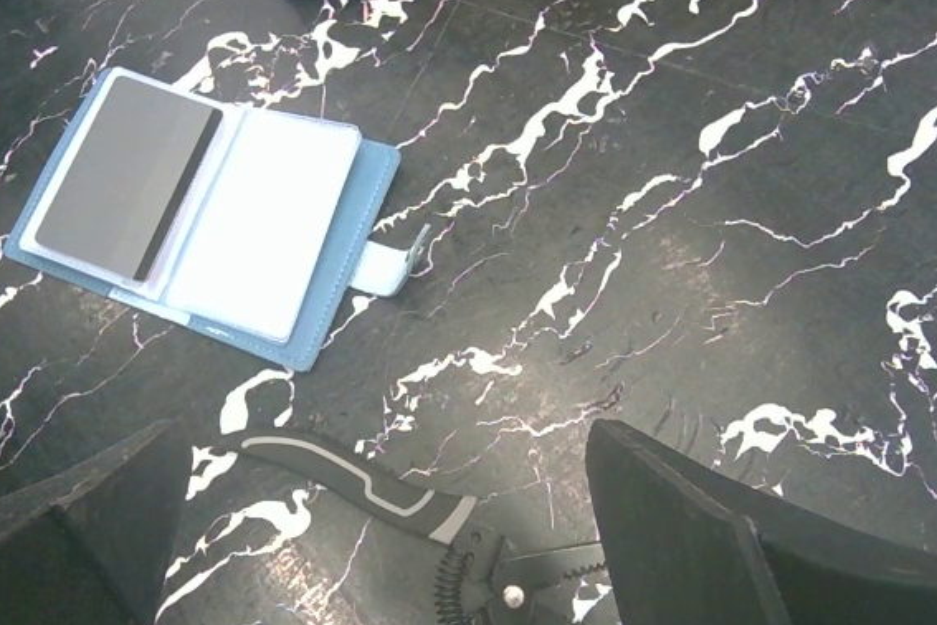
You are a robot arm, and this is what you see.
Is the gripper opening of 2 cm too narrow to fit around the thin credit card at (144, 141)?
yep
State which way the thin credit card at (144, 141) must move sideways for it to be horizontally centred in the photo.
right
